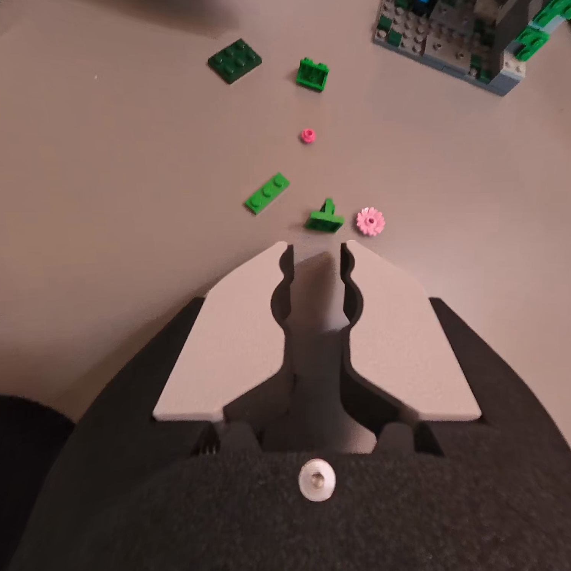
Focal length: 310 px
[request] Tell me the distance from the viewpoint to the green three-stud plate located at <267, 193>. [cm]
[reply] 14.8 cm.
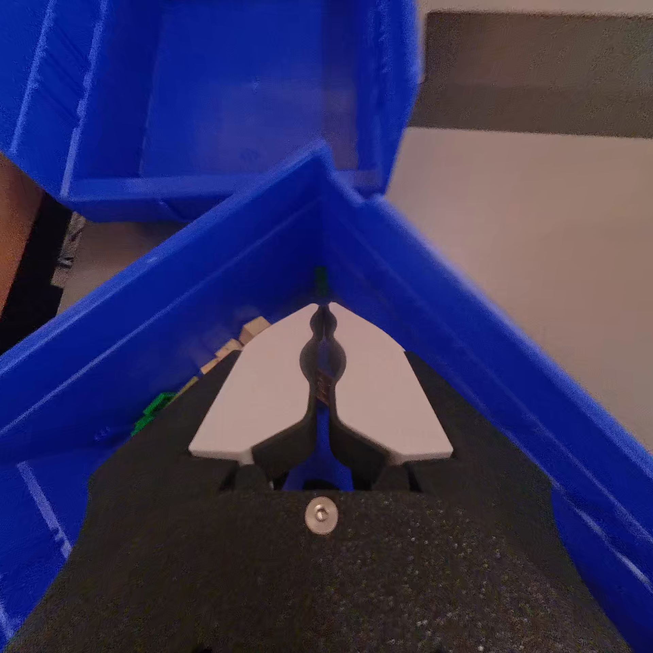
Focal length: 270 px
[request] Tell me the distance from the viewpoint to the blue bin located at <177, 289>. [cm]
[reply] 12.0 cm.
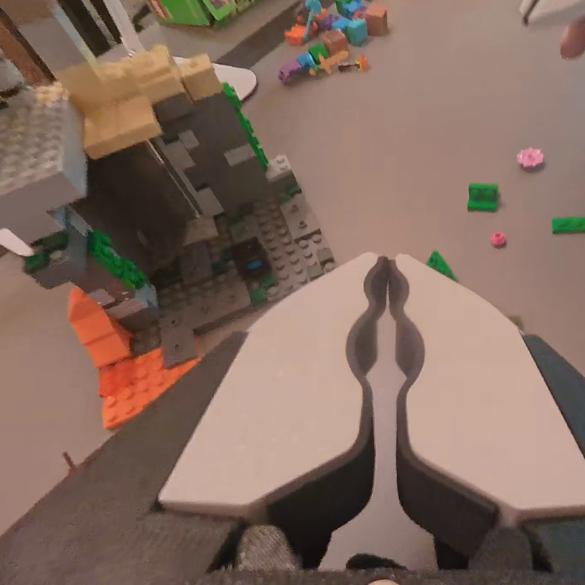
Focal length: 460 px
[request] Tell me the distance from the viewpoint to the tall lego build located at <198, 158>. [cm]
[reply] 27.5 cm.
